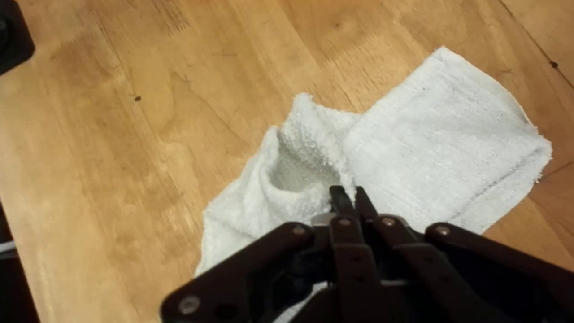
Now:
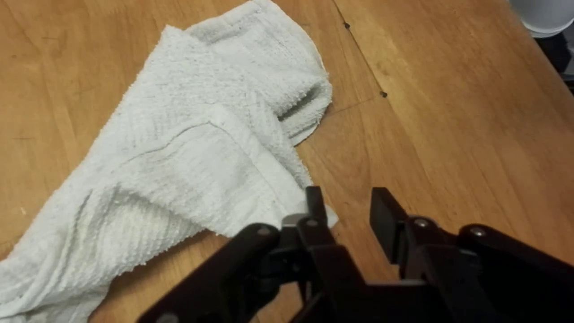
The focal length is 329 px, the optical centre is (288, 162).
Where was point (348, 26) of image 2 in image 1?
[555, 65]
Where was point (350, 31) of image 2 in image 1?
[559, 70]
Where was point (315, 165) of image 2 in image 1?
[552, 228]
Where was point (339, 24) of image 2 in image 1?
[545, 64]
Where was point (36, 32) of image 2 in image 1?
[239, 126]
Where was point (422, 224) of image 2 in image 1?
on the gripper
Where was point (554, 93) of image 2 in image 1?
out of view
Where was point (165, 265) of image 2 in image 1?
out of view
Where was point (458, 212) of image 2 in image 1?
out of view
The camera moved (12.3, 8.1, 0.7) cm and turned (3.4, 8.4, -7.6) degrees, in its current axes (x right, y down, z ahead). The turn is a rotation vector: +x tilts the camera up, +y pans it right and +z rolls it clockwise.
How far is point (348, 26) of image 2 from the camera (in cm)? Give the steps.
Same point in image 1: (555, 65)
Lens distortion: small
Corrected for the turn = (555, 65) rotated by (-3.4, -8.4, 7.6) degrees = (488, 123)
Parallax in x = 488 - 348 = 140 px
Pixels from centre = 488 - 288 = 200 px
Depth = (focal length × move right - pixels from centre × move ahead) / parallax = (329 × 12.3 - 200 × 0.7) / 140 = (4046.7 - 140) / 140 = 3906.7 / 140 = 27.9 cm
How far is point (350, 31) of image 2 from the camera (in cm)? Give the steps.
Same point in image 1: (559, 70)
Lens distortion: small
Corrected for the turn = (559, 70) rotated by (-3.4, -8.4, 7.6) degrees = (491, 128)
Parallax in x = 491 - 350 = 141 px
Pixels from centre = 491 - 288 = 203 px
Depth = (focal length × move right - pixels from centre × move ahead) / parallax = (329 × 12.3 - 203 × 0.7) / 141 = (4046.7 - 142.1) / 141 = 3904.6 / 141 = 27.7 cm
